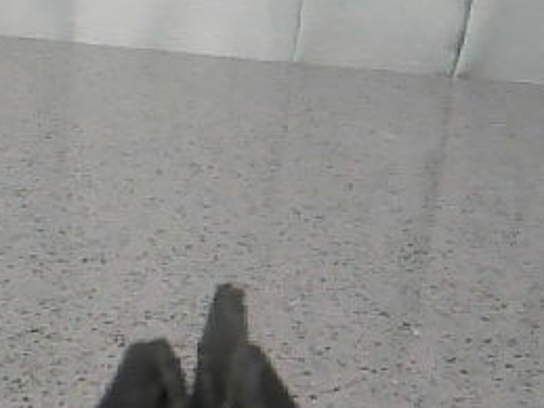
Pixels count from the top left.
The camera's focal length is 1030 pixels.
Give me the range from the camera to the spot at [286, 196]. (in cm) Roughly 48.4 centimeters
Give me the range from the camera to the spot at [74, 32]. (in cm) Roughly 72.8 centimeters
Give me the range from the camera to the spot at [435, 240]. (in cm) Roughly 45.1 centimeters
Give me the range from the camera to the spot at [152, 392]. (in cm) Roughly 10.9 centimeters
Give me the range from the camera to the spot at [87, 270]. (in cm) Roughly 38.5 centimeters
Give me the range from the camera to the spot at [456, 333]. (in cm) Roughly 37.0 centimeters
